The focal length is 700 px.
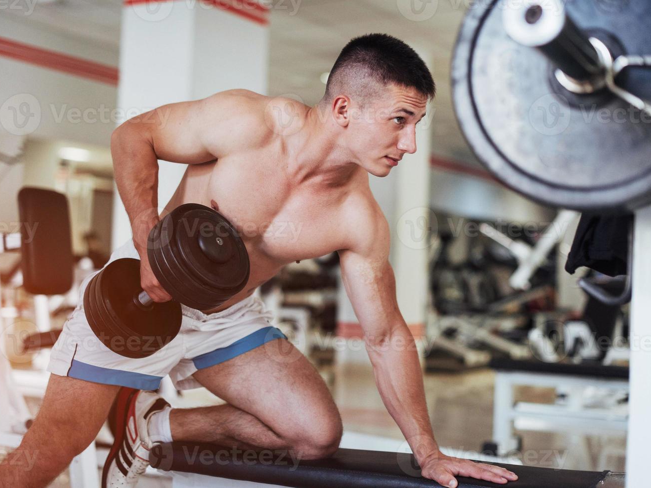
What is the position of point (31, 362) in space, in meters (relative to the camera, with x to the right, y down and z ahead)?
(-2.47, 1.00, 5.83)

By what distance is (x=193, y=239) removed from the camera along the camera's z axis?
153 cm

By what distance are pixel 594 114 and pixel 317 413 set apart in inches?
40.8

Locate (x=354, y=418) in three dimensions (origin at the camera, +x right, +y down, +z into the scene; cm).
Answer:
(18, 107, 428)

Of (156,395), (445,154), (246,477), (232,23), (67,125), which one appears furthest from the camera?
(445,154)

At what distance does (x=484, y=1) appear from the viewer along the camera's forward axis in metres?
1.28

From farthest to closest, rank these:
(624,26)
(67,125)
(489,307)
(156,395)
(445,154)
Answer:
1. (445,154)
2. (489,307)
3. (67,125)
4. (156,395)
5. (624,26)

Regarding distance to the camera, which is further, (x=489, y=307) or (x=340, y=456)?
(x=489, y=307)

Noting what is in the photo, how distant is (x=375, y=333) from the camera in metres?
1.83

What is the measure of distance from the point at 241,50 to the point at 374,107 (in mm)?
2274

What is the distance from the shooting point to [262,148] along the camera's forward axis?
5.81ft

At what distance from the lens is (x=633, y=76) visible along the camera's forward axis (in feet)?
4.03

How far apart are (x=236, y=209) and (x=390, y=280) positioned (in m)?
0.44

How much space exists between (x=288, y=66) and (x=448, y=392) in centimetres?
344

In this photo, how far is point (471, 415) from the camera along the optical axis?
4536 millimetres

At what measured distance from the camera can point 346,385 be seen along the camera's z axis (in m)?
5.87

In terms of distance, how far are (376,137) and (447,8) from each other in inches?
151

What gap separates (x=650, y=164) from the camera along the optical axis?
1198 millimetres

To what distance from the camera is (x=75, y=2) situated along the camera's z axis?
5213mm

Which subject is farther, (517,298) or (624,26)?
(517,298)

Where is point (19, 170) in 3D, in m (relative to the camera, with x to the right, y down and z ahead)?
(-2.62, -0.63, 5.93)

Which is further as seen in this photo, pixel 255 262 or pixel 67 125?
pixel 67 125

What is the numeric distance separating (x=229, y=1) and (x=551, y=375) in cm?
248
